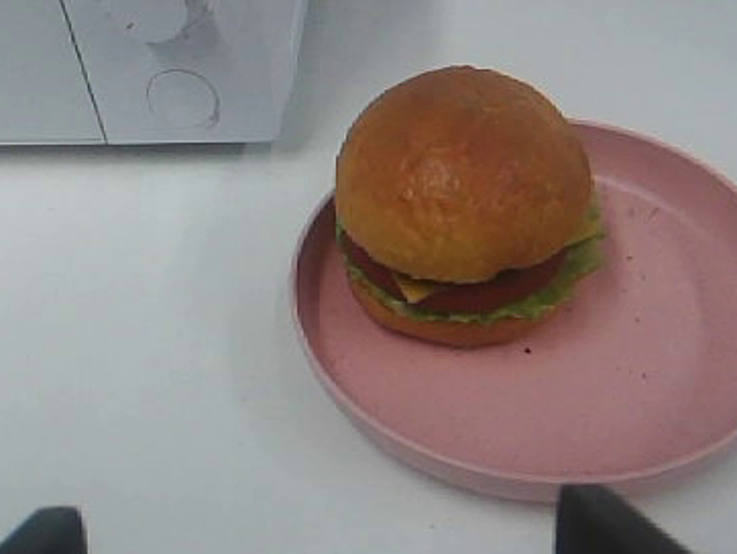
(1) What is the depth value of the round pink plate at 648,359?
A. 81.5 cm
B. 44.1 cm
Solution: B
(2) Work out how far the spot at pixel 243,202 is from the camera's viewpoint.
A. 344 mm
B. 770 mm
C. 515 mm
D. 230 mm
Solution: C
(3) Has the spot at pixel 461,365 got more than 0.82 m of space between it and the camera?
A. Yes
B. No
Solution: B
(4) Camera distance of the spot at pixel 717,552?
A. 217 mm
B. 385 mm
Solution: B
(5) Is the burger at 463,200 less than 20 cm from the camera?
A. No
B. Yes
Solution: A
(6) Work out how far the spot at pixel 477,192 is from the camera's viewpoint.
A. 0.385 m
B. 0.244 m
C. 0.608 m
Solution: A
